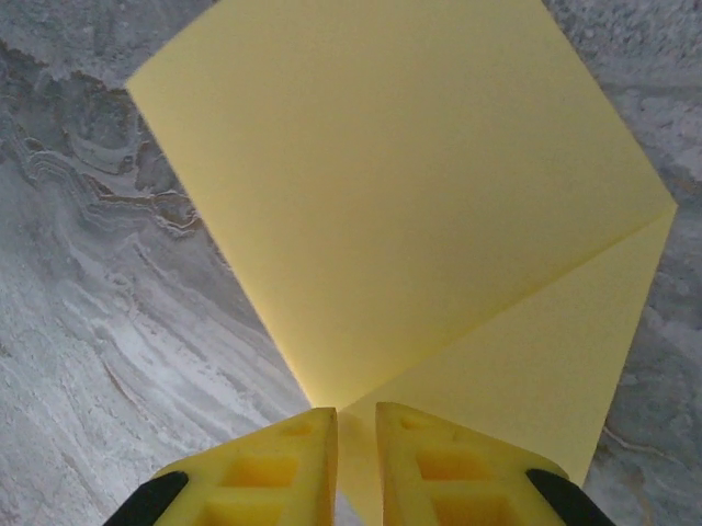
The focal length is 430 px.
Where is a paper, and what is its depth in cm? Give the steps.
Pixel: (408, 172)
Edges: (260, 315), (621, 122)
Size in the image = sqrt((621 - 260)^2 + (315 - 122)^2) = 409 px
Actual size: about 9.6 cm
Depth = focal length * actual size / size in the image = 430 * 9.6 / 409 = 10.1 cm
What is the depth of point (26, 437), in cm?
21.4
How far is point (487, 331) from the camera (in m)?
0.100
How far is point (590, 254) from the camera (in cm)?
9.4
